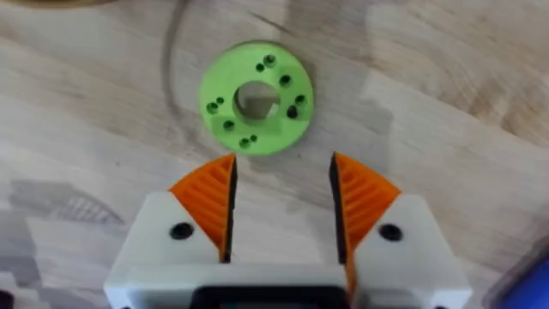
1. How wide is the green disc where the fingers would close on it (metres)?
About 0.086m across.
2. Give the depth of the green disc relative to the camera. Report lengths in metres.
It's about 0.228m away.
